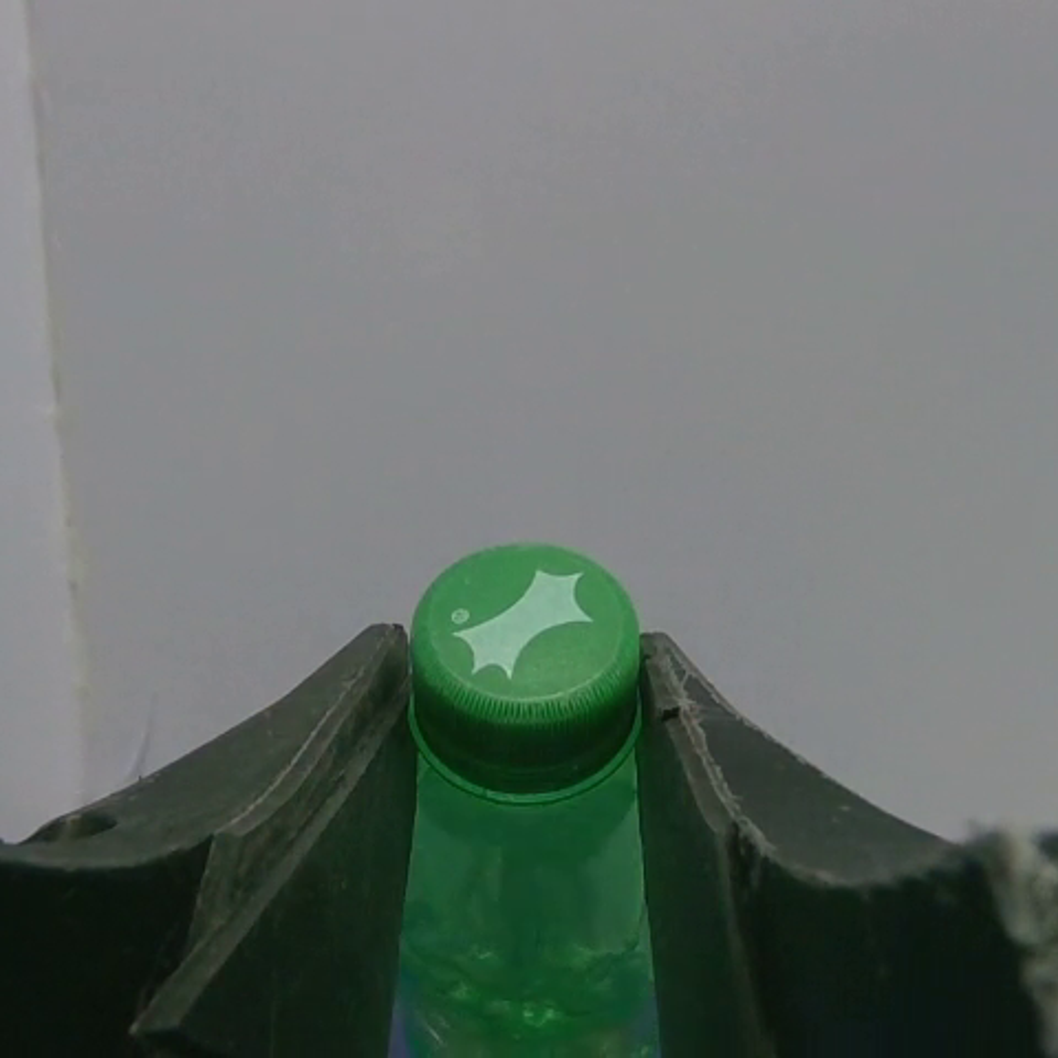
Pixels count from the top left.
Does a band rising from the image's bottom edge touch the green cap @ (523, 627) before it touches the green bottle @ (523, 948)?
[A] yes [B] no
[B] no
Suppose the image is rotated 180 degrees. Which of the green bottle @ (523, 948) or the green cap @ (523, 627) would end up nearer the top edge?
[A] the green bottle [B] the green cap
[A] the green bottle
